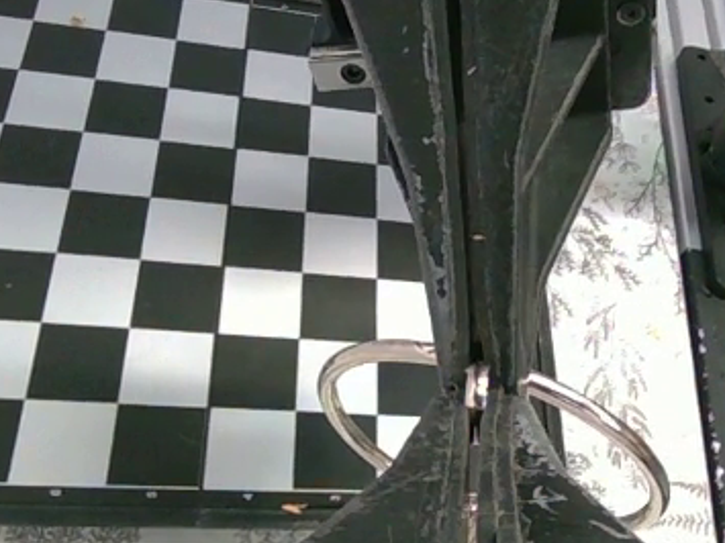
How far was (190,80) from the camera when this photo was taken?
1.580 feet

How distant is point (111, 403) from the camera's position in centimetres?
38.0

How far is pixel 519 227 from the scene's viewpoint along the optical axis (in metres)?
0.15

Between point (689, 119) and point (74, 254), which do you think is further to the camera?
point (689, 119)

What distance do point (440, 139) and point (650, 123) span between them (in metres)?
0.44

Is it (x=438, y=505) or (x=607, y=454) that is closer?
(x=438, y=505)

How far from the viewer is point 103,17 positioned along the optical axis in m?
0.50

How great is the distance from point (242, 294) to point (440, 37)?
284 mm

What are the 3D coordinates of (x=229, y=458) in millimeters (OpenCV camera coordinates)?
(-53, 78, 373)

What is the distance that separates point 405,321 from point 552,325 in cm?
8.7

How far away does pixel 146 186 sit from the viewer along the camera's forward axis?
441mm

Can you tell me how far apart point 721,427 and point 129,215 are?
12.26 inches

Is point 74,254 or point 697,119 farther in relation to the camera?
point 697,119

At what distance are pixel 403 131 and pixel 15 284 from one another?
30.1cm

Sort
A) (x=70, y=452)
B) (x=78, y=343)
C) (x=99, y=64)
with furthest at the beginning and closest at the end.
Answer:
(x=99, y=64)
(x=78, y=343)
(x=70, y=452)

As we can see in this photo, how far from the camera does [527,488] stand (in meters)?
0.10

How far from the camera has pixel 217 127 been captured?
467mm

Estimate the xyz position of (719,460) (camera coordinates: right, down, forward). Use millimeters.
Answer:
(182, 96, 422)

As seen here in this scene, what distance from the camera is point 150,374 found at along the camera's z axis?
1.275ft

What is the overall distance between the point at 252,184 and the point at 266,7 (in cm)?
12.9

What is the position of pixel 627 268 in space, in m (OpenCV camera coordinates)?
(0.151, -0.002, 0.482)

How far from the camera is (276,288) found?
419mm

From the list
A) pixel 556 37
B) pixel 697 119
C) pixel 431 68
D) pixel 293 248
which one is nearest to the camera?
pixel 431 68
